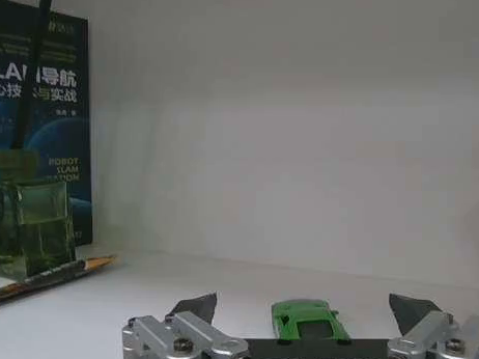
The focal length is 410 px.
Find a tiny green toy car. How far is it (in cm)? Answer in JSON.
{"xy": [300, 319], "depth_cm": 22.3}
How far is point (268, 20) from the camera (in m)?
0.360
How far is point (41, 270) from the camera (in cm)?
36.0
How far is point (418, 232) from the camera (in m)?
0.335
